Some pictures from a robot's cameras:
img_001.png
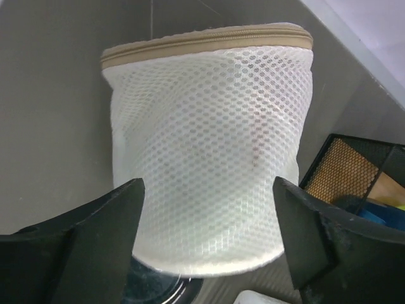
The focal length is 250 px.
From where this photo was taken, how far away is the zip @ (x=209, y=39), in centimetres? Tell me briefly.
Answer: Roughly 14.0 cm.
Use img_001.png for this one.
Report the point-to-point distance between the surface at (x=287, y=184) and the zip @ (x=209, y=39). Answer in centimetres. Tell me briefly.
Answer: It comes to 9.1 cm.
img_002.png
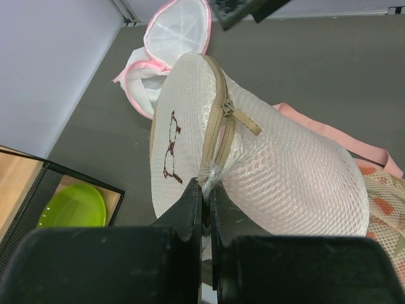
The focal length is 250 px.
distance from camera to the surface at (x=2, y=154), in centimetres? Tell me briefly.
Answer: Roughly 33.6 cm from the viewpoint.
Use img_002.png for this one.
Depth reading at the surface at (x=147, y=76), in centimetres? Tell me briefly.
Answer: Roughly 50.6 cm.
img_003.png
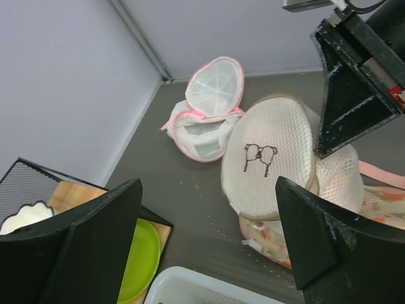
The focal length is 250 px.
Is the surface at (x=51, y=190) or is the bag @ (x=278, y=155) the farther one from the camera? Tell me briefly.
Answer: The surface at (x=51, y=190), it's more distant.
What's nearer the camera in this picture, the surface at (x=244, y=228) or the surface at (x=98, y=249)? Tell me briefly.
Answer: The closer one is the surface at (x=98, y=249).
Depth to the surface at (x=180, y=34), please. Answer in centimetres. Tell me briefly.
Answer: About 69.2 cm.
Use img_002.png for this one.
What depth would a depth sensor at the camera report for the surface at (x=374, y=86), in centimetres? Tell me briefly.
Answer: Looks like 37.1 cm.
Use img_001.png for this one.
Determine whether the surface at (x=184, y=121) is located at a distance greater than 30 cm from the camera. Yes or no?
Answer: no
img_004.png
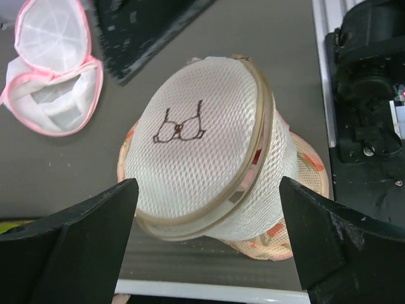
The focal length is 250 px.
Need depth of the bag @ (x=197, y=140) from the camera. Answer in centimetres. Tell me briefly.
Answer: Approximately 19.8 cm.
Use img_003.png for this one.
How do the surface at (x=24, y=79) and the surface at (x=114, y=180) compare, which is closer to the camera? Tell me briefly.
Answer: Going with the surface at (x=24, y=79).
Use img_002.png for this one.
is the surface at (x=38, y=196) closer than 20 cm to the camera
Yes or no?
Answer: no
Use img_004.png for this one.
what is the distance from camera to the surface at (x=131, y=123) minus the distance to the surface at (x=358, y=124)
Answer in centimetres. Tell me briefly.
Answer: Around 9.1 cm deeper.
